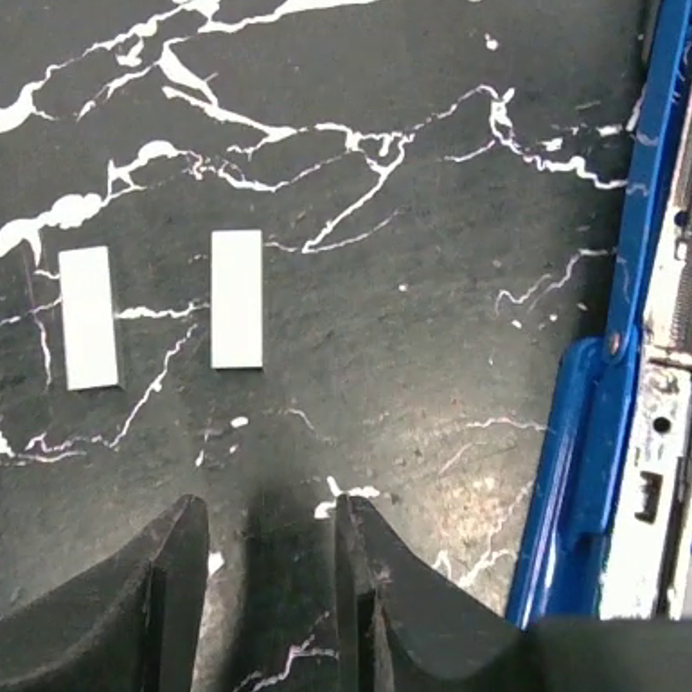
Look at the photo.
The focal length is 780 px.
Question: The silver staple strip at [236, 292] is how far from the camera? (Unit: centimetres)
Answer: 18.8cm.

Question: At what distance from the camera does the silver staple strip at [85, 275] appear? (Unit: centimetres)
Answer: 19.0cm.

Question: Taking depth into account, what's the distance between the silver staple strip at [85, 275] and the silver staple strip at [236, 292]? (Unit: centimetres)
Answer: 3.7cm.

